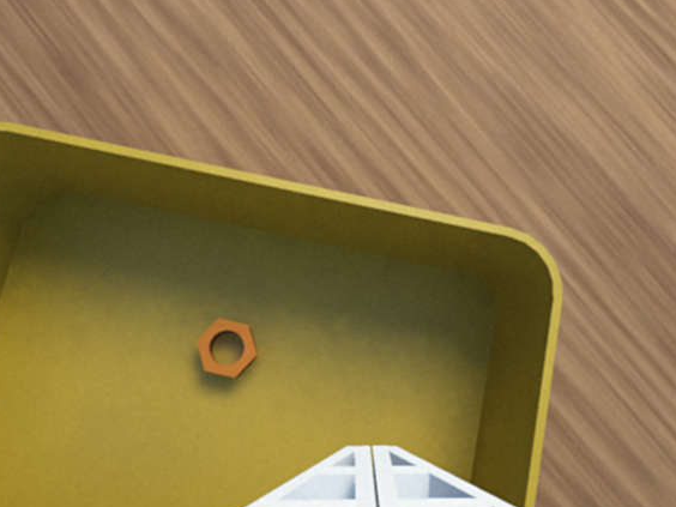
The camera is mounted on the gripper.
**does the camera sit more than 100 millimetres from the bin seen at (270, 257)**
Yes.

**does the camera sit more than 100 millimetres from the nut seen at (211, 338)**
Yes.

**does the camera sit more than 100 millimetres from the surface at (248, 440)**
Yes.

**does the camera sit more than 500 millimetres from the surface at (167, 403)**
No.

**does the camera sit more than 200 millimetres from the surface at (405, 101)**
Yes.

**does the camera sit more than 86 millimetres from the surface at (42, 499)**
Yes.

